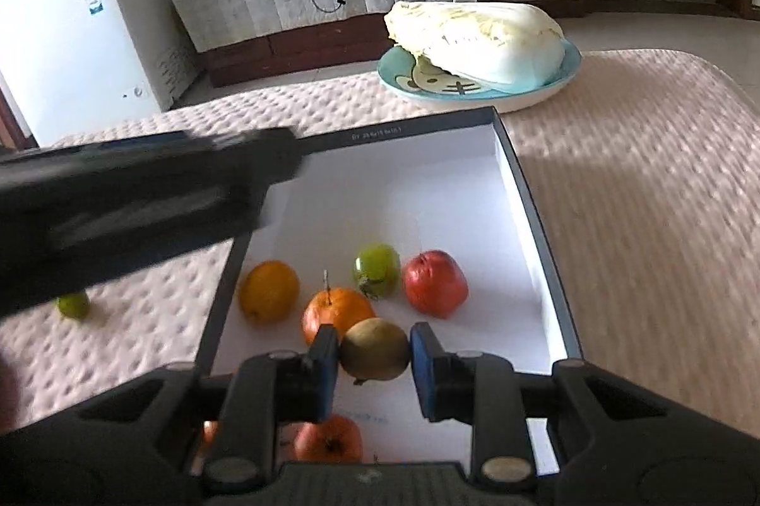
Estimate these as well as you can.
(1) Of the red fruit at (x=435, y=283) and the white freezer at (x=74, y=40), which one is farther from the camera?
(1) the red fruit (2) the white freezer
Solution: (2) the white freezer
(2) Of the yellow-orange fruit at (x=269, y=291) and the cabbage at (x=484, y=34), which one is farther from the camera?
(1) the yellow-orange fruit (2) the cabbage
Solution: (2) the cabbage
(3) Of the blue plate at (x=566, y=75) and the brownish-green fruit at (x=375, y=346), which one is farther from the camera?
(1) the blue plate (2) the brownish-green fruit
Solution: (1) the blue plate
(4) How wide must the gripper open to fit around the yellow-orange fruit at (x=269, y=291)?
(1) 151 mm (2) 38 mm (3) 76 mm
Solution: (2) 38 mm
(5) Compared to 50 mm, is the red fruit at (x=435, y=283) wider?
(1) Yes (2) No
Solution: (2) No
